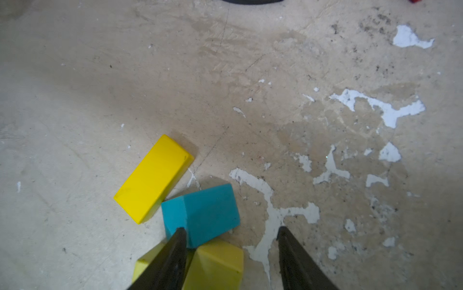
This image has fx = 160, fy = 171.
Someone meant to say 'the right one' of the lime-yellow block at pixel (x=216, y=267) and the yellow block at pixel (x=145, y=189), as the camera sees them, but said 'the left one' by mistake. Which did they intend, the lime-yellow block at pixel (x=216, y=267) or the yellow block at pixel (x=145, y=189)? The lime-yellow block
To get the yellow block at pixel (x=145, y=189) more centred, should the arm rotate the camera a bit right? No
